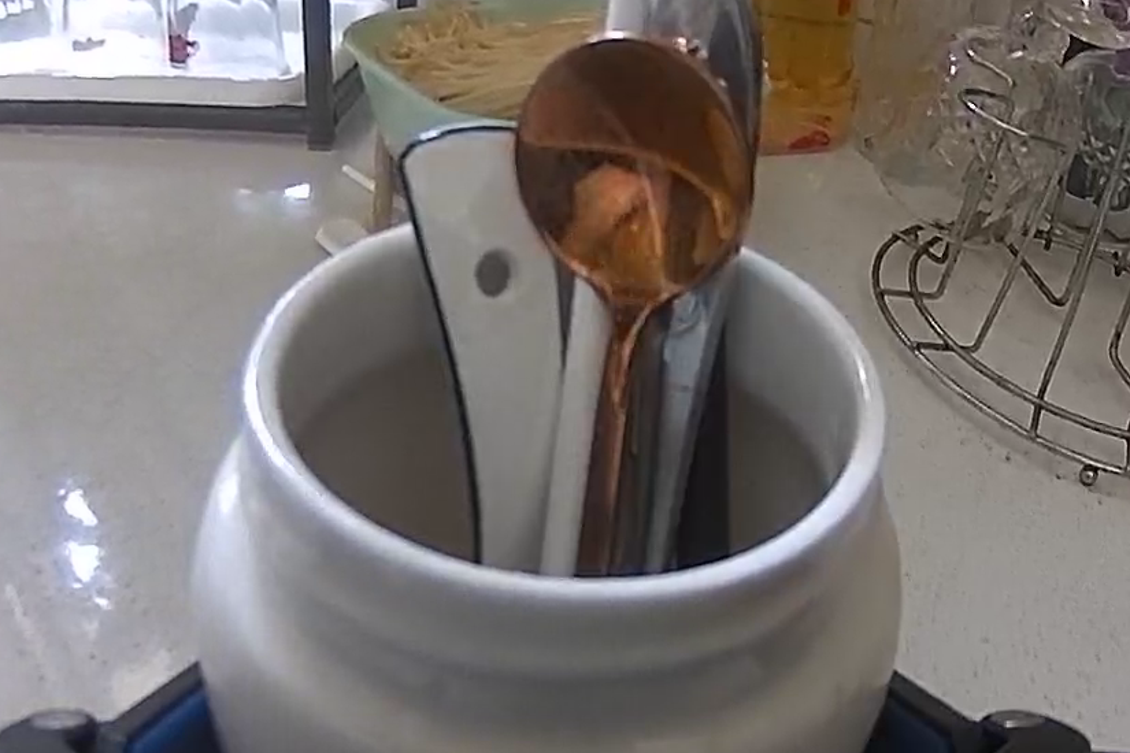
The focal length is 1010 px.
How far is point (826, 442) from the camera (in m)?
0.103
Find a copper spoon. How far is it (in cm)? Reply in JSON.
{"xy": [636, 182], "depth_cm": 10.3}
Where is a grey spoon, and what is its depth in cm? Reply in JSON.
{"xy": [706, 4], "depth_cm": 10.3}
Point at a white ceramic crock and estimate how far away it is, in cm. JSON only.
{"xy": [543, 619], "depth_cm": 7.6}
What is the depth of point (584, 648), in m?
0.077
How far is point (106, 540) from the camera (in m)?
0.253
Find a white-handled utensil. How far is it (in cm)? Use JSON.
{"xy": [488, 263], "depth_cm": 10.8}
